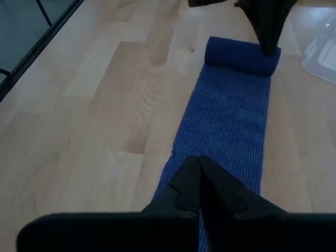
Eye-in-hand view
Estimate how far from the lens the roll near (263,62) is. About 30.7 centimetres
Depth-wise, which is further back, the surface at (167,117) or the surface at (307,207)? The surface at (167,117)
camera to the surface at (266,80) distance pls About 32.4 centimetres
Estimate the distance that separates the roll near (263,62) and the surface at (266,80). About 3.0 centimetres
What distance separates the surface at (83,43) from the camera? About 40.4 centimetres
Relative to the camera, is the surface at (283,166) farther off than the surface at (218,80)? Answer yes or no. No
